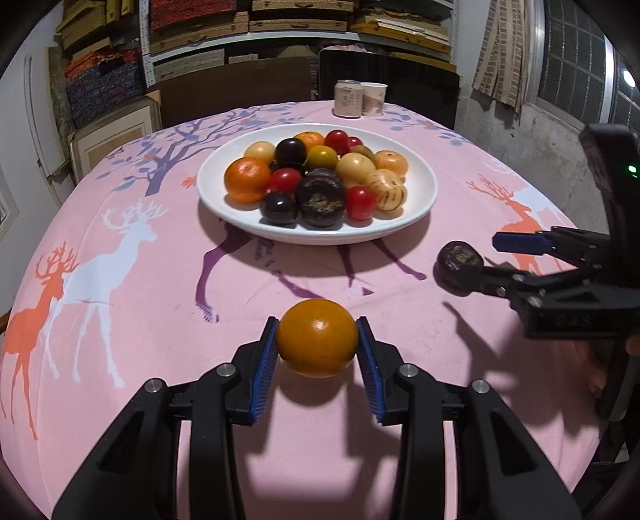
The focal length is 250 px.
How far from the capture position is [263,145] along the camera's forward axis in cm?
23.8

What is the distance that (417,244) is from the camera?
210 millimetres

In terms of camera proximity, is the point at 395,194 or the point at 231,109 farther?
the point at 231,109

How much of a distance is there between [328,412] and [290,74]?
4.735 feet

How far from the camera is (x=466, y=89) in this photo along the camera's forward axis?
115.8 centimetres

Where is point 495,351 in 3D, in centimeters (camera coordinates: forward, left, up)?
(13.8, -13.2, -6.4)

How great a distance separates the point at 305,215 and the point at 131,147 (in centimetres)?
56.6

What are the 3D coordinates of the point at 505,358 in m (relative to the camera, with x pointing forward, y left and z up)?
(0.132, -0.140, -0.070)

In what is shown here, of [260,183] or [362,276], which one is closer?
[362,276]

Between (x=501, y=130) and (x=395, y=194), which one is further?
(x=501, y=130)

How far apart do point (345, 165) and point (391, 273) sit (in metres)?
0.115

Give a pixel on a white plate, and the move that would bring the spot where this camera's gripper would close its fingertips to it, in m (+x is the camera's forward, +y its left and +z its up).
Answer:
(420, 160), offset (0.131, -0.127, 0.160)

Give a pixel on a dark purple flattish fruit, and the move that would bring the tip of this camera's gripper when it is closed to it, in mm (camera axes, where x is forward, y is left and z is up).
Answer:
(458,266), offset (36, -110, 33)

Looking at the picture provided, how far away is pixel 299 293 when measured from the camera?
17.3 centimetres

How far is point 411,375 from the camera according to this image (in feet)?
0.239

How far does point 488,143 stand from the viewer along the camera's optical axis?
120.6 centimetres

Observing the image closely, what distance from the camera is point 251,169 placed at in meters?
0.209

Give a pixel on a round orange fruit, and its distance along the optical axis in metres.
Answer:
(316, 332), 0.098 metres

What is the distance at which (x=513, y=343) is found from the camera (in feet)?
0.454

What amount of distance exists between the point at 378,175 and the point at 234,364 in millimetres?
192
